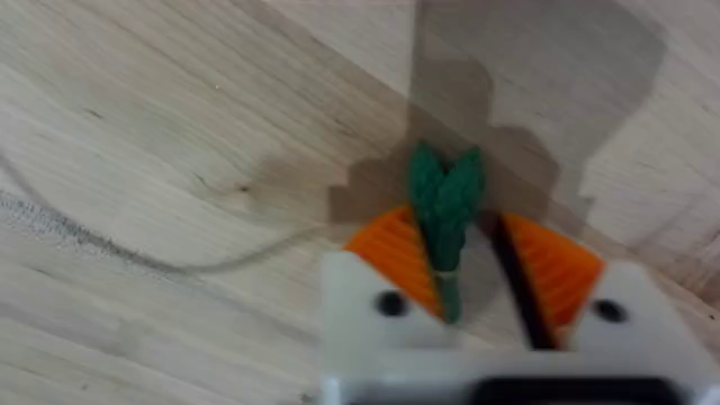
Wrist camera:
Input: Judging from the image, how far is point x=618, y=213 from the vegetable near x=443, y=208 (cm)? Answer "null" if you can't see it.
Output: 8.6
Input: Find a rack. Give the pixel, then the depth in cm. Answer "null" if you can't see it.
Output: null
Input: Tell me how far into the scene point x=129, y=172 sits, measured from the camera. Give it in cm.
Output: 18.7
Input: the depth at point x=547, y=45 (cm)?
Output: 15.7
